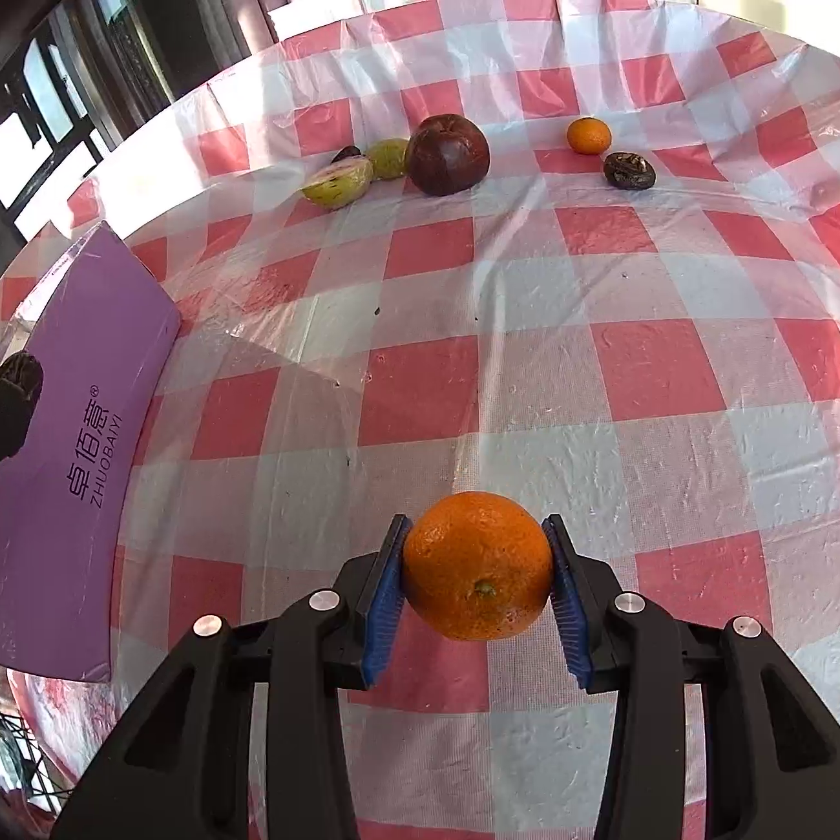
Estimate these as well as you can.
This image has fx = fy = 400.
In reality, the orange located at <476, 555> is 38 millimetres wide.
Straight-line distance, the orange located at <476, 555> to the small dark round fruit located at <448, 150>: 263 millimetres.
